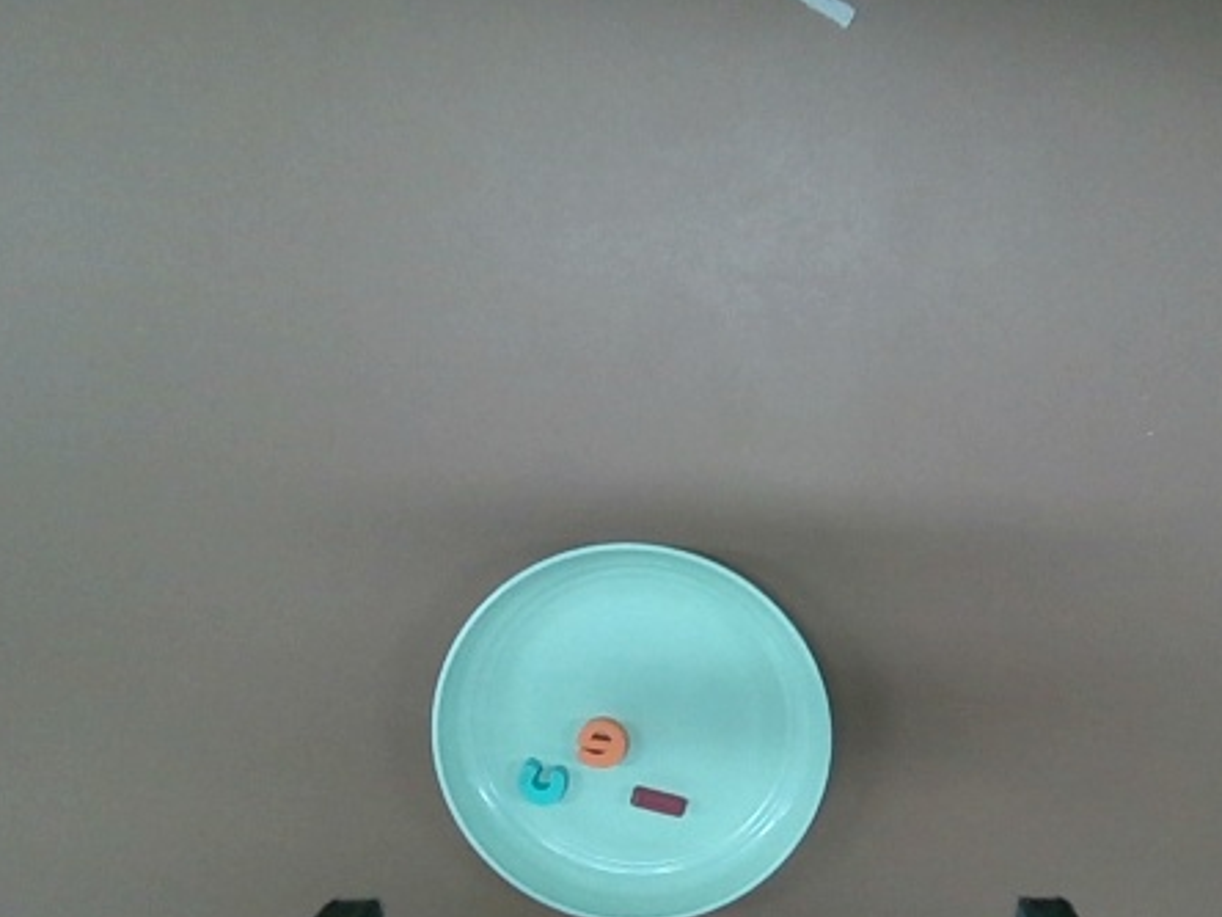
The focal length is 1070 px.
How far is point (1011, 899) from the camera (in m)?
0.57
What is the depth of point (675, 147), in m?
0.51
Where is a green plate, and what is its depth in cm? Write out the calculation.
Position in the image: (648, 637)
Edges: (433, 733), (829, 733)
Size in pixels = 829 - 433 = 396 px
Physical size ≈ 19.6 cm
Depth = focal length * physical size / size in pixels = 1070 * 19.6 / 396 = 53.0 cm
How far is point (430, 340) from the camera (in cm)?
52.2
